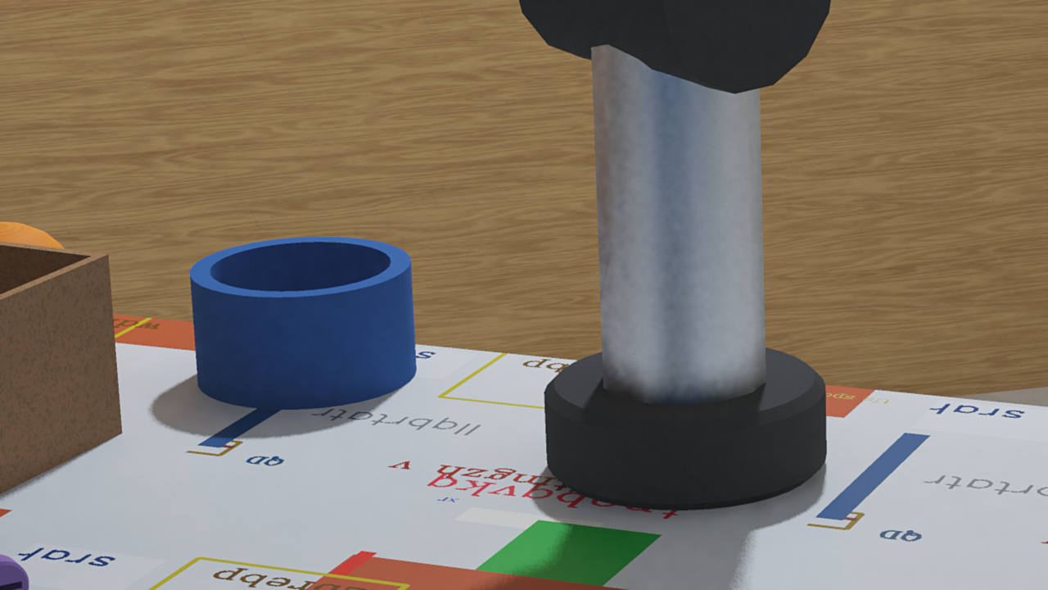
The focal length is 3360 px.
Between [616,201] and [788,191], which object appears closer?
[616,201]

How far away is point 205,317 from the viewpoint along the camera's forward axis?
138.7 cm

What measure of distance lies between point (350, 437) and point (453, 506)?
95mm

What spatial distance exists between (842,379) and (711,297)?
3122 mm

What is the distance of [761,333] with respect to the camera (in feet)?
4.146

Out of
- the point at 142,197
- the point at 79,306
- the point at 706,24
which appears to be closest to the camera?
the point at 706,24

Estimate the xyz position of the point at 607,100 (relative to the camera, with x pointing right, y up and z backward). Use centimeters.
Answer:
(3.0, 7.1, -123.1)

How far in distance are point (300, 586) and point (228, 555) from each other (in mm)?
44

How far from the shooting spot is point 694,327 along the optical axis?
1242mm

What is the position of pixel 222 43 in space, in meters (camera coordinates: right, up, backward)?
(-0.364, 0.304, -4.051)

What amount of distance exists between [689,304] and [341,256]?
0.247 meters

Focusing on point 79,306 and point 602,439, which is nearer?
point 602,439

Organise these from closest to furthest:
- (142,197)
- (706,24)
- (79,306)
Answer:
1. (706,24)
2. (79,306)
3. (142,197)

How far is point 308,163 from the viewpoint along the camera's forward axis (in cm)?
411.4

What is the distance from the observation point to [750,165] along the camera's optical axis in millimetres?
1239

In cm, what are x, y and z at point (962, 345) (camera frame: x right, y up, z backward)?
(57.0, -6.5, -436.5)

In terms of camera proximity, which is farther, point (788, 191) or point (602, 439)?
point (788, 191)

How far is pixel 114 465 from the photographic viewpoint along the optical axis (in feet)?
4.322

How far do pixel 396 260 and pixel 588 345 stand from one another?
9.352 feet

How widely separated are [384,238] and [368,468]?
2863 millimetres

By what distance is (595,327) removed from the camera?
4.250 metres

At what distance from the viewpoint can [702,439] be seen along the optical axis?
123.0 centimetres

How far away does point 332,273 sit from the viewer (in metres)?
1.446
